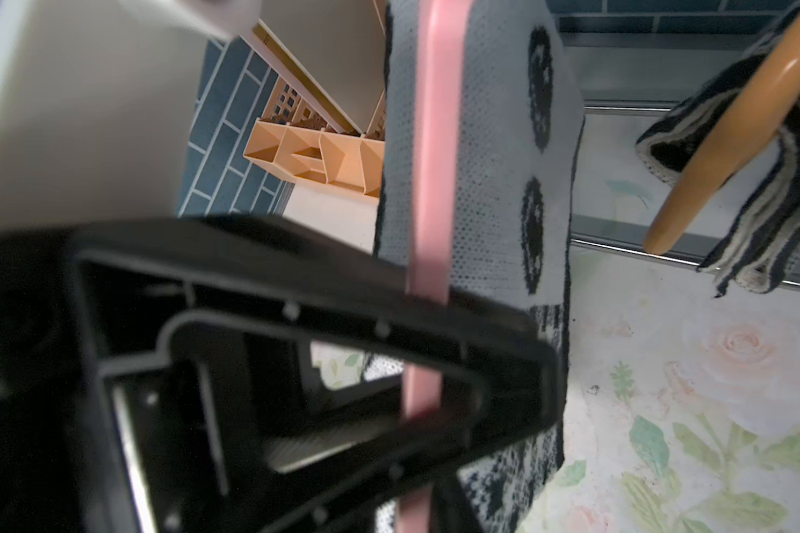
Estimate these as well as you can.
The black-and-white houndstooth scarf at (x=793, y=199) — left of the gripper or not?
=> no
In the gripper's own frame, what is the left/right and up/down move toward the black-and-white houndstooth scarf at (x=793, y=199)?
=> right 16.6 centimetres, then up 4.2 centimetres
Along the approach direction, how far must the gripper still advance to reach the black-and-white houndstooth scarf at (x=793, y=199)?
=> 8.4 centimetres
